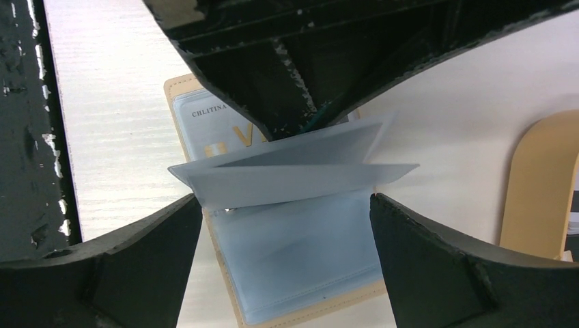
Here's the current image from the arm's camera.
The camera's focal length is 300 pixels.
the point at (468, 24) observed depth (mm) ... 65
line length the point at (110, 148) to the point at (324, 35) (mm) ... 140
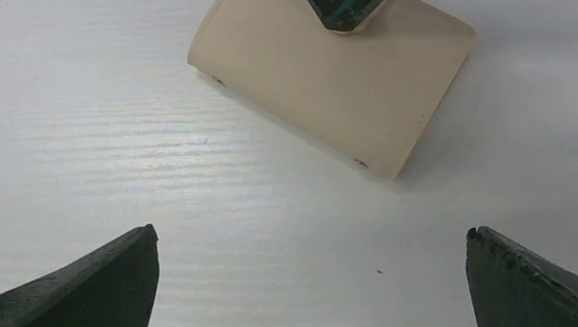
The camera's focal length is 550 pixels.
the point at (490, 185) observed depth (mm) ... 235
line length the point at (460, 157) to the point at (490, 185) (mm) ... 18
